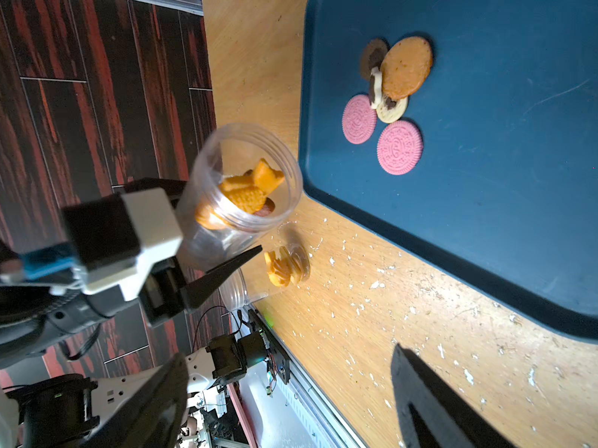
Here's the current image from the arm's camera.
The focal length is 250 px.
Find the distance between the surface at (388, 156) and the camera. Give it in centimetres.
23.4 cm
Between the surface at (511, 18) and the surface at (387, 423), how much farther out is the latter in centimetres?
15.8 cm
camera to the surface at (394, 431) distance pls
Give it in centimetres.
30.2 cm
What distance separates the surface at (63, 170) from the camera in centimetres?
56.1 cm
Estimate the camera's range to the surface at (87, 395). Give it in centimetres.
35.5 cm
